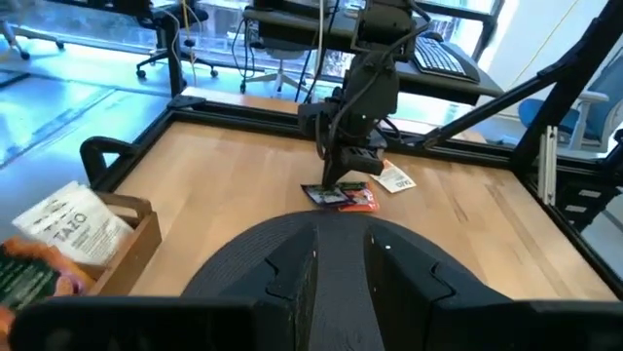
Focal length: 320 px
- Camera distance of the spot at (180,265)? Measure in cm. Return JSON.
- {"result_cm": 36.4}
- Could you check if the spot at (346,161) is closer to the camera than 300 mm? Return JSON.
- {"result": false}
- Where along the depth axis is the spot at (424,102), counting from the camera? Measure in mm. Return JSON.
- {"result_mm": 1191}
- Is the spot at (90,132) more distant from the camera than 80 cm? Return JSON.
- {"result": true}
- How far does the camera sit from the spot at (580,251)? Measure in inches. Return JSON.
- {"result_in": 19.5}
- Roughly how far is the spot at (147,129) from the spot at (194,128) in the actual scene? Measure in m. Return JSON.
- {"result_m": 0.084}
